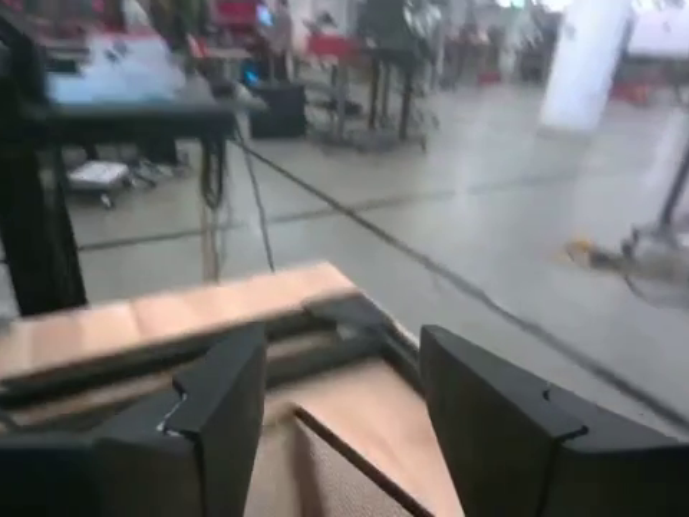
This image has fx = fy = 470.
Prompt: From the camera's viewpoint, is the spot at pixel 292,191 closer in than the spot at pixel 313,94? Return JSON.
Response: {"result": true}

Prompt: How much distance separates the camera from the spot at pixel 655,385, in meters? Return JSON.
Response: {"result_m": 1.77}

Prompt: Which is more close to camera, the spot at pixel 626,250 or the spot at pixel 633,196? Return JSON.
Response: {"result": "spot at pixel 626,250"}

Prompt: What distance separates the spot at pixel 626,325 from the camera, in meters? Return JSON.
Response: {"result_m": 2.12}

